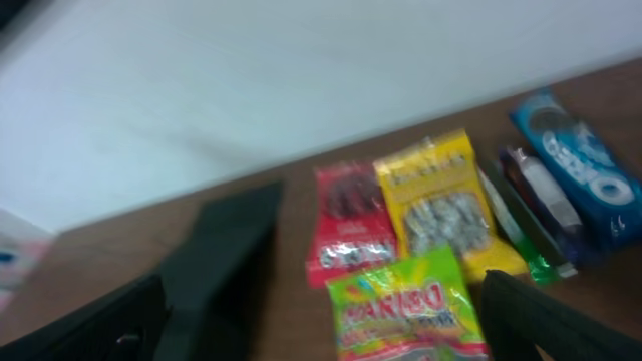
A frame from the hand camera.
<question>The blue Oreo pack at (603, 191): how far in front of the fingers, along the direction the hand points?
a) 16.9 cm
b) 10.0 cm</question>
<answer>a)</answer>
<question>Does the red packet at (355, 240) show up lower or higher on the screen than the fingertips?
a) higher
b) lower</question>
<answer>a)</answer>
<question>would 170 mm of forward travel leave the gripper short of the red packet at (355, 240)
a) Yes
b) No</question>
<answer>a)</answer>
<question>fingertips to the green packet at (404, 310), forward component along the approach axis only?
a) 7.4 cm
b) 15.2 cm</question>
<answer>b)</answer>
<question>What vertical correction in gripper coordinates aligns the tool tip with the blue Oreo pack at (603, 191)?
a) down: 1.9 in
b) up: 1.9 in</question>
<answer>a)</answer>
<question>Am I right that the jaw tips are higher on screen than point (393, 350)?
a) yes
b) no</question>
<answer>a)</answer>
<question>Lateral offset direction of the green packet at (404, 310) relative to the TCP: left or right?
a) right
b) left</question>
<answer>a)</answer>
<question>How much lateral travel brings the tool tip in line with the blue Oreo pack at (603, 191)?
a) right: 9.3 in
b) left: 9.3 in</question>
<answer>a)</answer>
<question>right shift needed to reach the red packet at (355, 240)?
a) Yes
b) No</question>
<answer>a)</answer>
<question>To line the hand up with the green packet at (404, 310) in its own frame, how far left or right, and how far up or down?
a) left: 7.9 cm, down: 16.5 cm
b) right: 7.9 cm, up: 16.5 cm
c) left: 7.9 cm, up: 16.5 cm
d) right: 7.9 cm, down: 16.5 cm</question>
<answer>d)</answer>
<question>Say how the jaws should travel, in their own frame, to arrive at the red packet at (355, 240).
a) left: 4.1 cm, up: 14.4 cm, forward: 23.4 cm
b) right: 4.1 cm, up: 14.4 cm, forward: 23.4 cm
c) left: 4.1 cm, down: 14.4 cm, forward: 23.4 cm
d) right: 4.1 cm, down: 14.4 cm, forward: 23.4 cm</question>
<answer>d)</answer>
